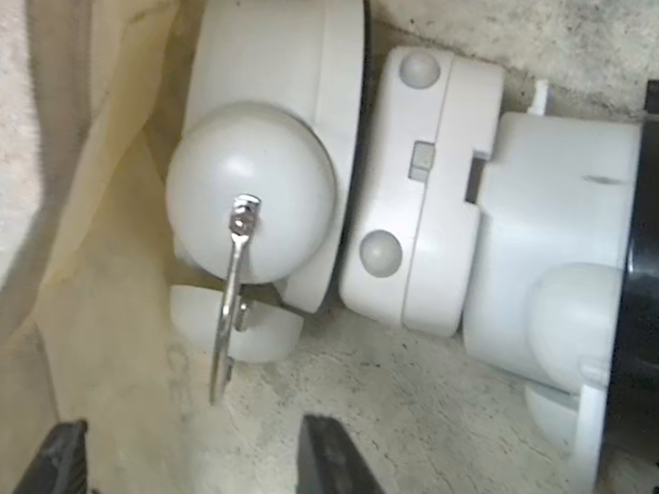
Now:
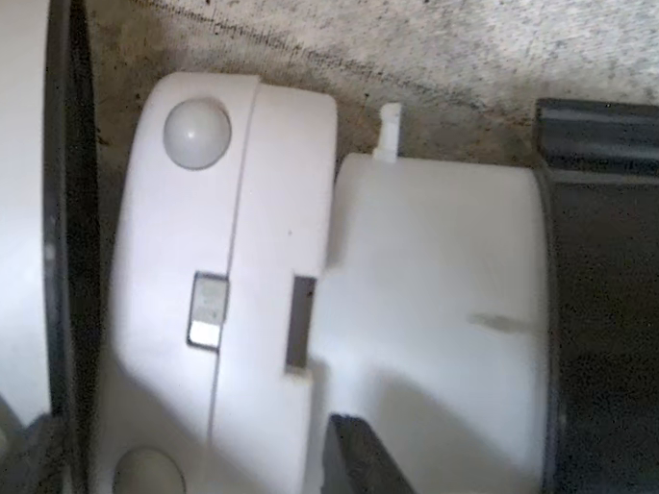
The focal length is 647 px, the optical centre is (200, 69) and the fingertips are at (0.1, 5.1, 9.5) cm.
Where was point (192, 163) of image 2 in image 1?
[416, 85]
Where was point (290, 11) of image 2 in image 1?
[469, 30]
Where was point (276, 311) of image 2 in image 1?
[461, 169]
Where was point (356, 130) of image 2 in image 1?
[516, 99]
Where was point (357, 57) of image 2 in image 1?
[516, 64]
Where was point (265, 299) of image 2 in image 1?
[455, 160]
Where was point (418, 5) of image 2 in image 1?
[563, 31]
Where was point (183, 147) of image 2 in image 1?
[411, 75]
